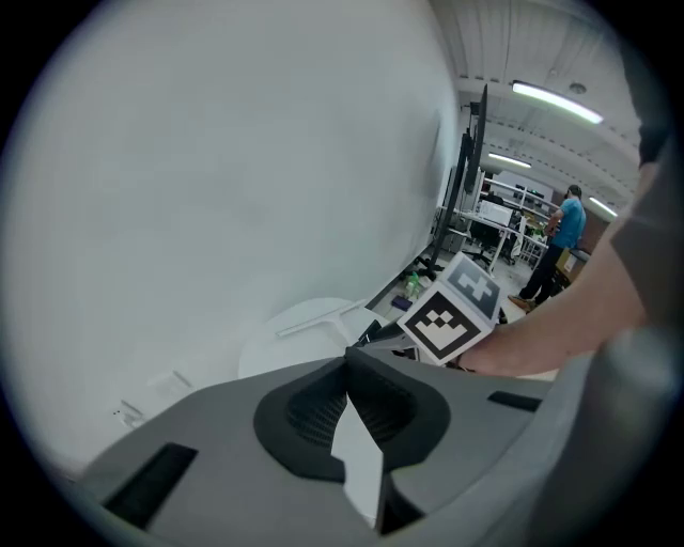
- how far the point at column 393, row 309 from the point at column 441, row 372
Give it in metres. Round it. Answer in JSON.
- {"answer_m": 1.06}
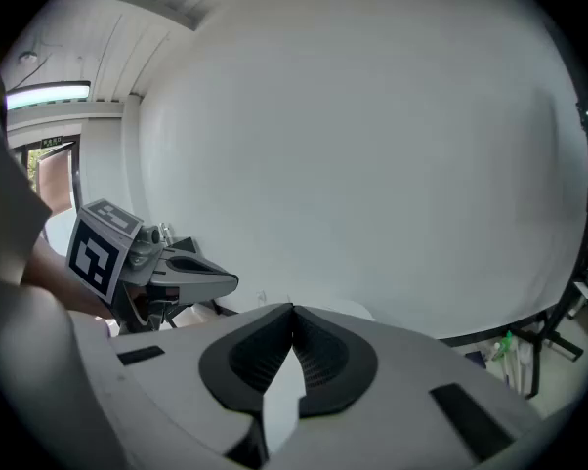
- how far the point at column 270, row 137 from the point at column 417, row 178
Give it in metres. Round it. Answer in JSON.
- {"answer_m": 0.62}
